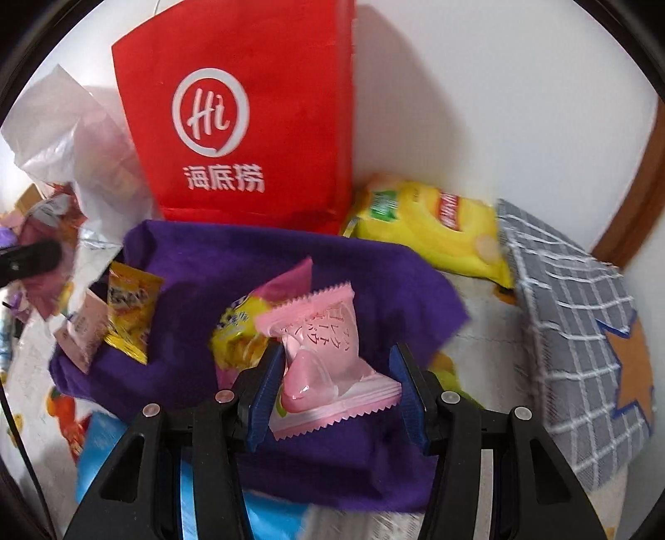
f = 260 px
For pixel (230, 358) and the pink snack packet @ (328, 366), whose distance to the camera is larger? pixel (230, 358)
50cm — is the purple cloth @ (233, 266) closer than that to the camera? Reply YES or NO. YES.
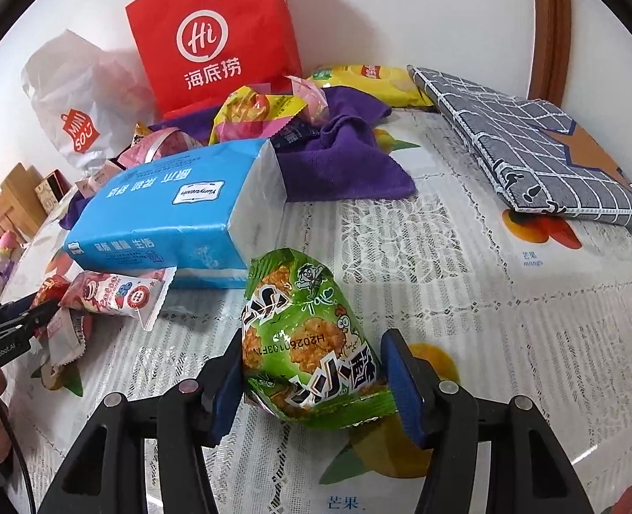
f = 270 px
For the green snack packet @ (310, 344) and pixel (400, 105), whose distance to the camera is larger? pixel (400, 105)
7cm — is pixel (355, 277) closer than that to the camera? Reply YES or NO. NO.
